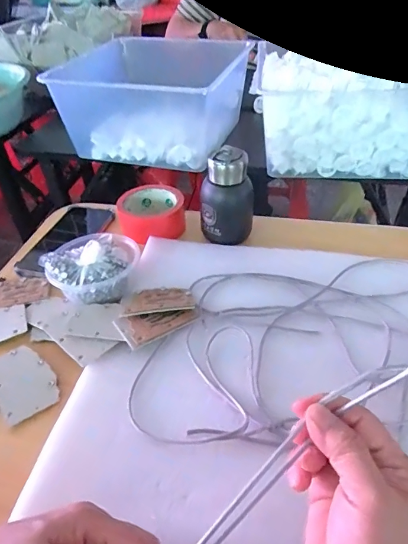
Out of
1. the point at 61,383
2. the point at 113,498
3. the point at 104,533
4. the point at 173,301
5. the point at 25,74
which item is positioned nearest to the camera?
the point at 104,533

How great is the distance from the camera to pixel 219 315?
0.459 m

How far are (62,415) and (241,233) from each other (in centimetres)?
32.9

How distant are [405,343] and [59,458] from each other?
0.352 m

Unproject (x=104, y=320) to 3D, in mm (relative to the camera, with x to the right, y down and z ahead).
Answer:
(-113, 55, 454)

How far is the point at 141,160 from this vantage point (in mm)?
715

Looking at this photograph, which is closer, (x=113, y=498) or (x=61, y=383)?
(x=113, y=498)

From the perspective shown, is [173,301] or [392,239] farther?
[392,239]

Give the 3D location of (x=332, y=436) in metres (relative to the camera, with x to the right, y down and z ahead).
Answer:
(0.074, 0.095, 0.232)

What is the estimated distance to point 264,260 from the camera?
20.93 inches

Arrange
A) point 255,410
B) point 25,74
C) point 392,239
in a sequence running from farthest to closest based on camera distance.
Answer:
point 25,74
point 392,239
point 255,410

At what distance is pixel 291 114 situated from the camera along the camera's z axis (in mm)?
587

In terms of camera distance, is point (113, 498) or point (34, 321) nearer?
point (113, 498)

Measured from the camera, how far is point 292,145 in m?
0.624

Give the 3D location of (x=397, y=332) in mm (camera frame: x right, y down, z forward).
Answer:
(207, 64, 430)

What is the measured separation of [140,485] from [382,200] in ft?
2.943

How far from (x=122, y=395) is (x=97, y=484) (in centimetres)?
8.0

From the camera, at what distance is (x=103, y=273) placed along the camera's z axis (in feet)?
1.550

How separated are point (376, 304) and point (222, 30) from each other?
0.917m

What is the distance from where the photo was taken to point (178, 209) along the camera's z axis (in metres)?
0.593

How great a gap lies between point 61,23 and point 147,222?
2.284ft

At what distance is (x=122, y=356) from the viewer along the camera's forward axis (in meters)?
0.421

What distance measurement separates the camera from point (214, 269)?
53.8cm
